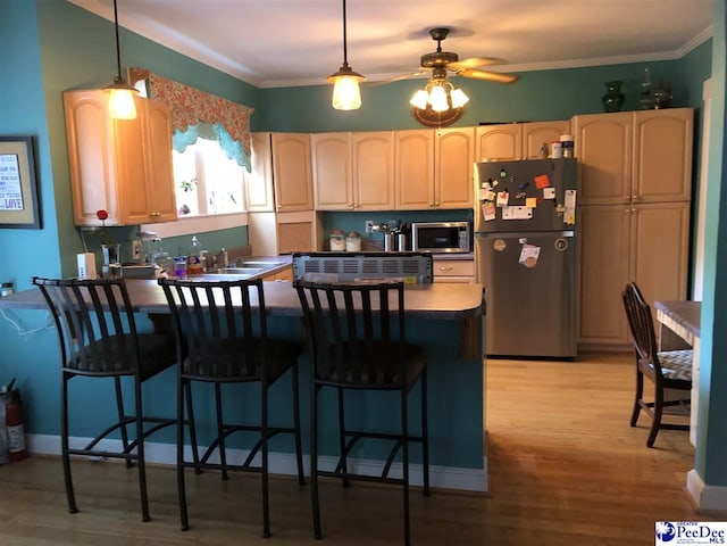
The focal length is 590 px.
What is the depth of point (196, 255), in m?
4.438
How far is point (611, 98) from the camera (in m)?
4.852
